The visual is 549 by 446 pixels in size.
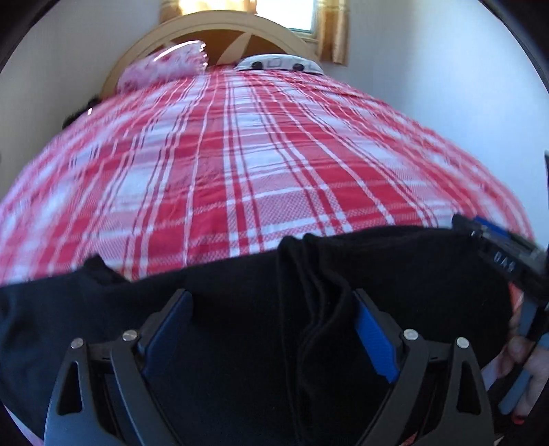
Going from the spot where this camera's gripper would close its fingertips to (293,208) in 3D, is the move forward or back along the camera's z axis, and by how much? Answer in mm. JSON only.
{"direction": "forward", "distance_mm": 36}

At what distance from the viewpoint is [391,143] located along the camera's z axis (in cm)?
31.0

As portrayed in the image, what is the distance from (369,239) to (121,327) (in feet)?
0.55

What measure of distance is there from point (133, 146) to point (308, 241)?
1.104 feet

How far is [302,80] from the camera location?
80.0 cm

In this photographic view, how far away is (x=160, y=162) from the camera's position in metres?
0.25

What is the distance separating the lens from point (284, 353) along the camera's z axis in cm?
9.2

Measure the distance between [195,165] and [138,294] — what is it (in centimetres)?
17.9

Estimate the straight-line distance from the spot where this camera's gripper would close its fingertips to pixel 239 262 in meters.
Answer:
0.03

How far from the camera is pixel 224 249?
150 millimetres

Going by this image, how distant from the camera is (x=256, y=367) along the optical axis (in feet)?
0.30

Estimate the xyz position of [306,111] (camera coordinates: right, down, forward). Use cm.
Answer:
(8.6, -27.6, 40.9)

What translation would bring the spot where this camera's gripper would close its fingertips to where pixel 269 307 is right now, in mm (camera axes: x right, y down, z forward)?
(1, 3, -27)

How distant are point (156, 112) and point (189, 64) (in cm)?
79.1

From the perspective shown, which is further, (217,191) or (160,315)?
(217,191)

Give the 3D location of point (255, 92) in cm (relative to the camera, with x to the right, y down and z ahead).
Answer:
(-4.0, -43.3, 53.3)

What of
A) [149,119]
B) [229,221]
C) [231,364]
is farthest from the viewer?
[149,119]

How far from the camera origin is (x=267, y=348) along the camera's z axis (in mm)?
95

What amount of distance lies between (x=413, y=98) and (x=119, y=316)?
2.12m

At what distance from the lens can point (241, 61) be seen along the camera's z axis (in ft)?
3.40

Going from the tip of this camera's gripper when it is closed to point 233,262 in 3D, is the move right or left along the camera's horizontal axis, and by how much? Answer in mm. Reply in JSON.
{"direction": "left", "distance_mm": 20}

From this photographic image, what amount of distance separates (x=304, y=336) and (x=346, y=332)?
0.84 inches

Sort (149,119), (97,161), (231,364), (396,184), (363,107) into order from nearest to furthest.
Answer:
(231,364) → (396,184) → (97,161) → (149,119) → (363,107)

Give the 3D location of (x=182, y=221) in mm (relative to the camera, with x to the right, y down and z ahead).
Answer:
(-77, -12, 177)

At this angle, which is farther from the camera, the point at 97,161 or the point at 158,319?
the point at 97,161

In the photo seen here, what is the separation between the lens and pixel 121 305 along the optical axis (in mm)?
103
